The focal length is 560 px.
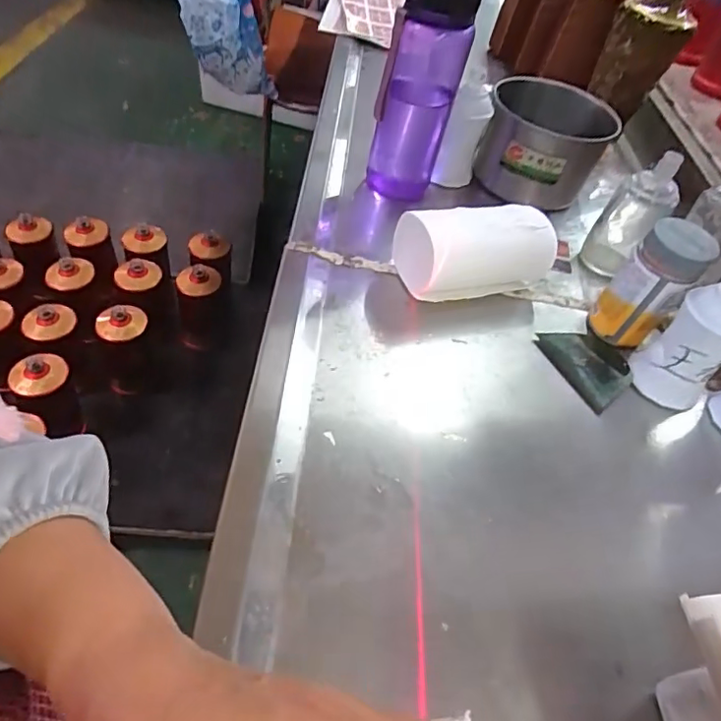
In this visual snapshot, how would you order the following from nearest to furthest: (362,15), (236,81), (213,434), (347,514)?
(347,514) < (362,15) < (213,434) < (236,81)

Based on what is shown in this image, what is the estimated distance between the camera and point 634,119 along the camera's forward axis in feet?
2.598

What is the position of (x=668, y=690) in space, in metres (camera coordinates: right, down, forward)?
(0.162, 0.174, 0.314)

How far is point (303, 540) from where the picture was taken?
1.116ft

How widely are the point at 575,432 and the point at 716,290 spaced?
0.147m

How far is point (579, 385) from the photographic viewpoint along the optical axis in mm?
472

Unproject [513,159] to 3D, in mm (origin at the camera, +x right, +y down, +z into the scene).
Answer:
(164, -216, 608)

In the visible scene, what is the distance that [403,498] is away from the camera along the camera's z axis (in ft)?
1.222

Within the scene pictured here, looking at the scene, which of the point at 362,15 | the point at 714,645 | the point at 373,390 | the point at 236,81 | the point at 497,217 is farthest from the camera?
the point at 236,81

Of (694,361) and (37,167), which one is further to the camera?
(37,167)

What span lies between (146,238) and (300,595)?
96.4cm

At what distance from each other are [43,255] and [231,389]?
453 millimetres

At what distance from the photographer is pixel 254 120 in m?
2.077

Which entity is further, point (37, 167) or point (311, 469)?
point (37, 167)

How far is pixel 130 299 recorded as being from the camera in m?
1.028

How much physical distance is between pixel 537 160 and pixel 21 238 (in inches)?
38.47

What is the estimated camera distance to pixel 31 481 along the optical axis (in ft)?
0.778

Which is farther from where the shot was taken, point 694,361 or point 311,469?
point 694,361

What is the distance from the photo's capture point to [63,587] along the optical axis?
211 millimetres

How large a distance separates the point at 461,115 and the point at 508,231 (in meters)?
0.188

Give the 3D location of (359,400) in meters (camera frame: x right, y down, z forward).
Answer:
(-0.001, 0.030, 0.423)

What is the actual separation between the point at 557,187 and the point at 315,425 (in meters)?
0.411

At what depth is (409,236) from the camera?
481 millimetres
